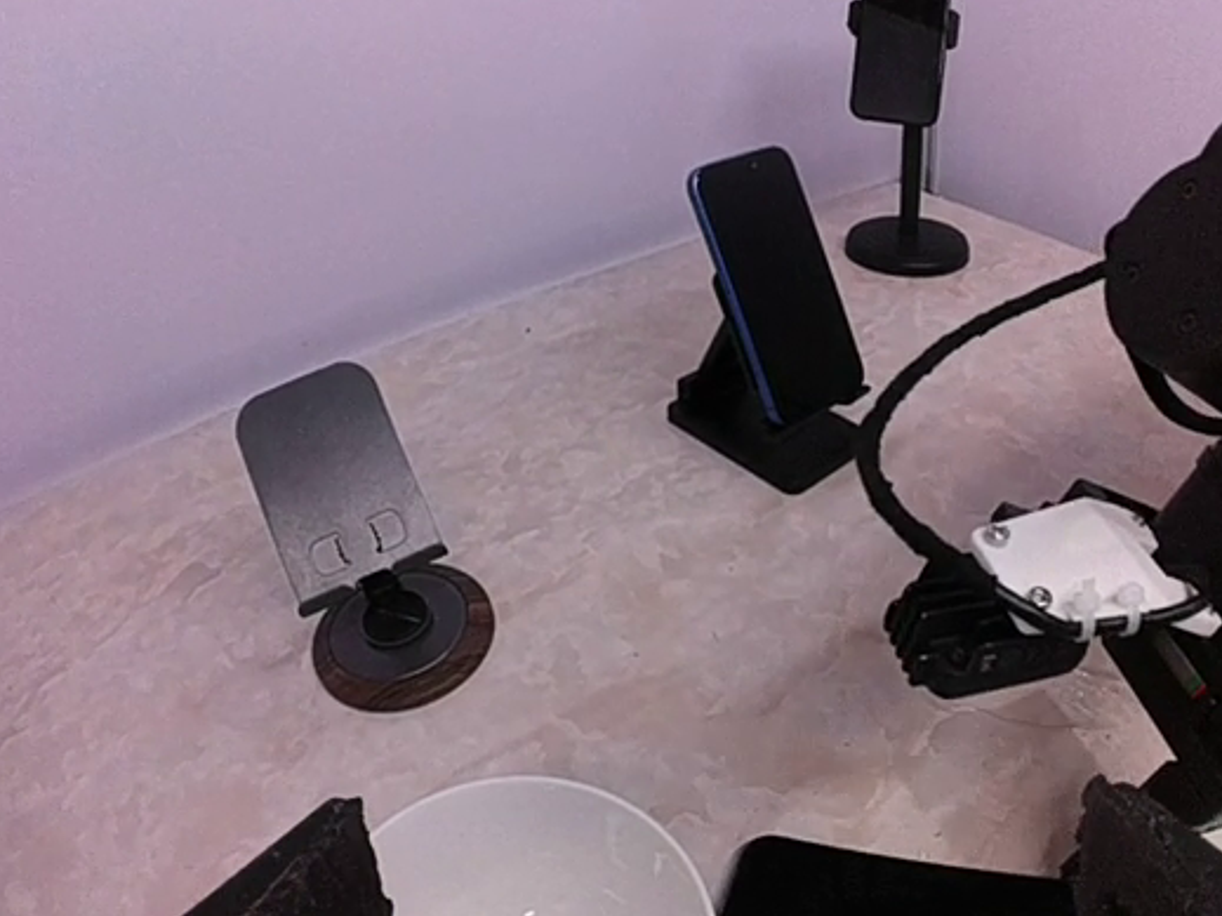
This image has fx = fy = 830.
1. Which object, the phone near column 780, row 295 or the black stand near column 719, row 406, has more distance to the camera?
black stand
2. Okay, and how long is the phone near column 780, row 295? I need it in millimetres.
144
